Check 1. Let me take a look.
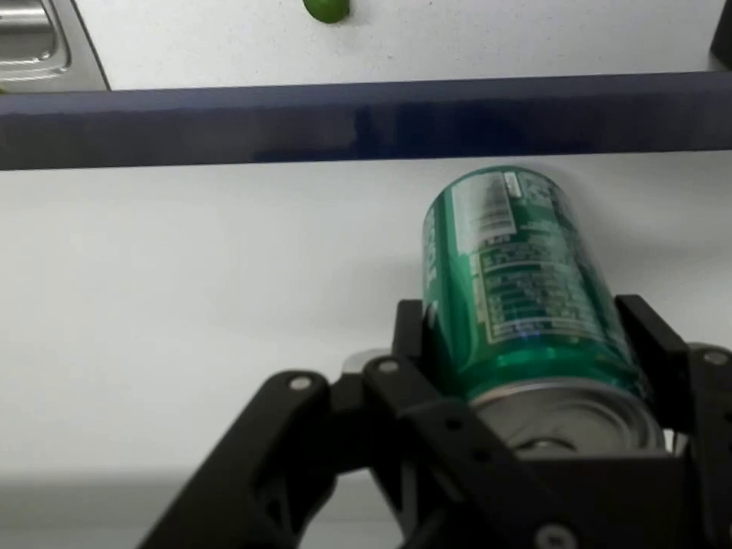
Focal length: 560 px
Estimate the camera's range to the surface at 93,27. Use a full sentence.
The surface at 93,27 lies at roughly 33.3 inches from the camera.

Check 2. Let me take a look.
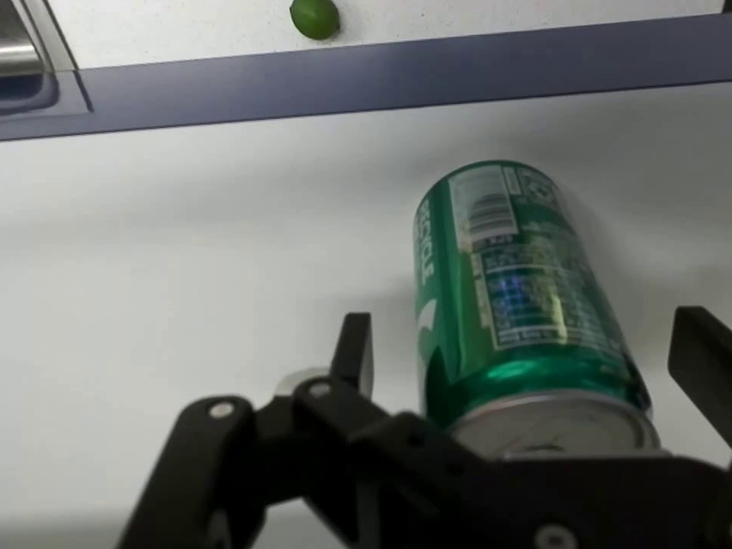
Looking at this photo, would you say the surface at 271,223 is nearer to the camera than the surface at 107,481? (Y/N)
Y

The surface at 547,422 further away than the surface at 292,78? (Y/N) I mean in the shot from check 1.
N

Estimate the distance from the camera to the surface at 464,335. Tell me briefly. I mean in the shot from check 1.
The surface at 464,335 sits 5.3 inches from the camera.

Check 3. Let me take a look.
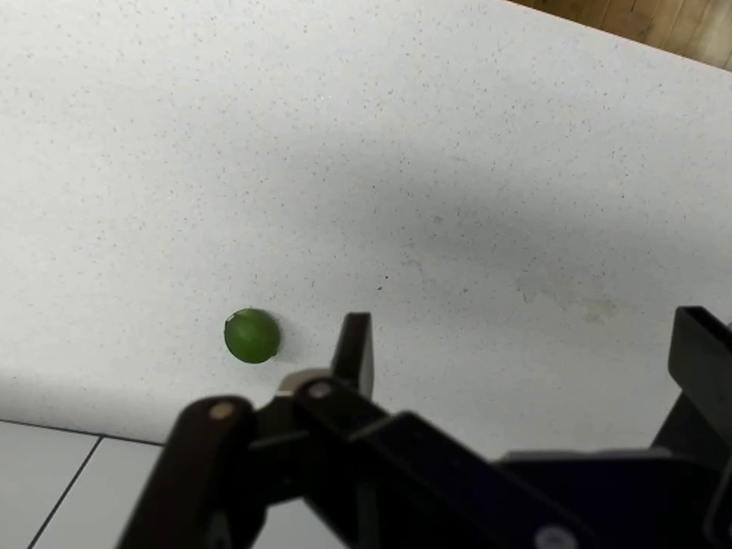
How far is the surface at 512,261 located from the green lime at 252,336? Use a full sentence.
The real-world distance between the surface at 512,261 and the green lime at 252,336 is approximately 12.3 inches.

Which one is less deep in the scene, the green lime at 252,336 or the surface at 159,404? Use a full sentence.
Out of the green lime at 252,336 and the surface at 159,404, closest to the camera is the green lime at 252,336.

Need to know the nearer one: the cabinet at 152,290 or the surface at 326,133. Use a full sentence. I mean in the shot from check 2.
Comparing how far the cabinet at 152,290 and the surface at 326,133 are from the camera, the nearer is the surface at 326,133.

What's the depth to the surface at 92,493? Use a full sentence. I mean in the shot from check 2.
The surface at 92,493 lies at roughly 12.4 inches from the camera.

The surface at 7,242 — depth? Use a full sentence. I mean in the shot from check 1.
The photo places the surface at 7,242 at a depth of 10.1 inches.

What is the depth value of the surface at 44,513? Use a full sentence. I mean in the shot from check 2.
The camera is separated from the surface at 44,513 by 13.0 inches.

